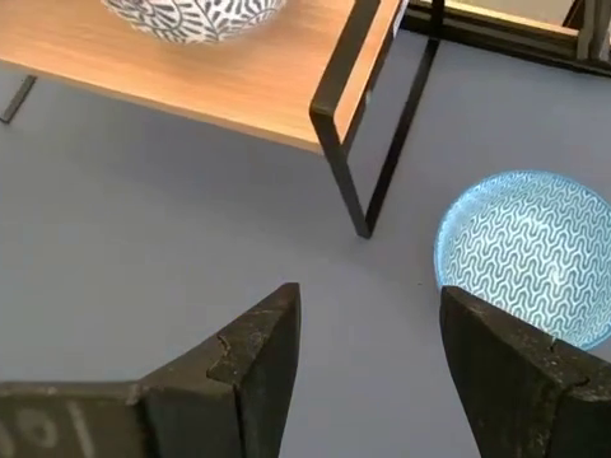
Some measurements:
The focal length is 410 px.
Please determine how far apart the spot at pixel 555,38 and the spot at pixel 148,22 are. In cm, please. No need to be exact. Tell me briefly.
Estimated: 33 cm.
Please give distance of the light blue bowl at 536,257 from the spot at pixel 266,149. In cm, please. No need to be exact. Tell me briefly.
They're about 24 cm apart.
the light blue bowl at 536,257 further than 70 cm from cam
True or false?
false
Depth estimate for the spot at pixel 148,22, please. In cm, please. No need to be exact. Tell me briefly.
Depth: 19 cm.
